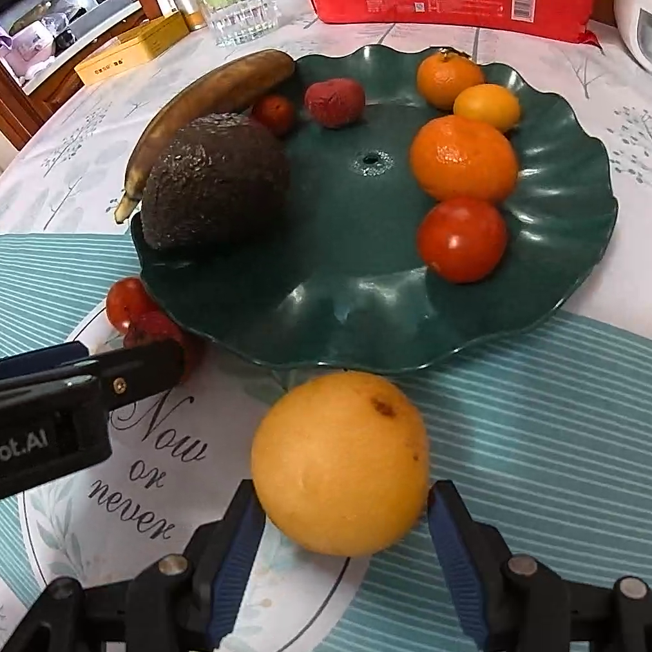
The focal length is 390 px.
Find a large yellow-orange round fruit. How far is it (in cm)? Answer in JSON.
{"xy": [339, 453], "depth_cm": 9.2}
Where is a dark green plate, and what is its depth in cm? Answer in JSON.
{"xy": [339, 290], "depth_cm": 15.7}
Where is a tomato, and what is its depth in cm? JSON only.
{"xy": [460, 238], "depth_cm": 12.8}
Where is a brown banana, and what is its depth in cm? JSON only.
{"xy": [242, 80], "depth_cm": 15.8}
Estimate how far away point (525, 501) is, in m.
0.124
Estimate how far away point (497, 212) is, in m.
0.131
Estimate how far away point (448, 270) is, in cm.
13.5
